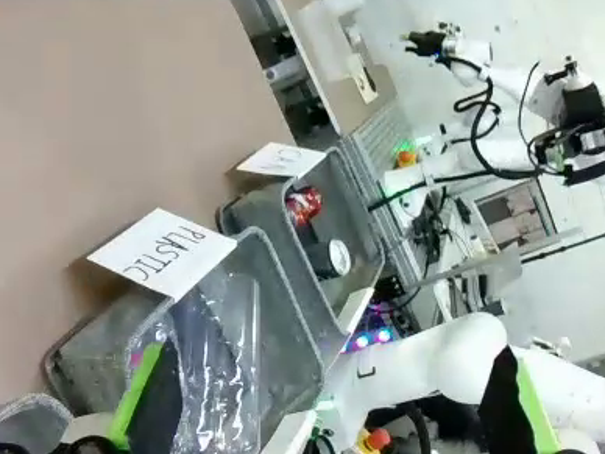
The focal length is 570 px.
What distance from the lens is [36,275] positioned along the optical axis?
1.523ft

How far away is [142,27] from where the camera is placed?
72.2cm

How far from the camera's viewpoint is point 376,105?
2.328 m

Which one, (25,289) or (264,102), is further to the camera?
(264,102)

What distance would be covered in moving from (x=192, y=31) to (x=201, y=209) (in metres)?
0.311

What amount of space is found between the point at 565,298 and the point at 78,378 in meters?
3.214

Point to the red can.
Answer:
(301, 205)

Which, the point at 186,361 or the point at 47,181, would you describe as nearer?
the point at 47,181

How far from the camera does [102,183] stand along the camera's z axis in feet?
1.884

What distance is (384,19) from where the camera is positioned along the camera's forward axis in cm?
292.5

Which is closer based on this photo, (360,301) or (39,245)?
(39,245)

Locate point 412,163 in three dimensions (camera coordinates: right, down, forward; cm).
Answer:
(41.0, -23.8, 207.2)

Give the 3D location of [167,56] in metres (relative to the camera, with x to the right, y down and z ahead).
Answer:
(-0.189, -0.239, 0.757)

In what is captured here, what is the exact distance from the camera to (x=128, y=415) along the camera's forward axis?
4.37 inches

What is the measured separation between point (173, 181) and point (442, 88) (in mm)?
2524

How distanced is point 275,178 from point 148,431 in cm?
74.6

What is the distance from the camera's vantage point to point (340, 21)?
7.426 ft

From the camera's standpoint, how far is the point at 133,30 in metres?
0.702

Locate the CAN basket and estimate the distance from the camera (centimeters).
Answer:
[256,211], 73.0 centimeters
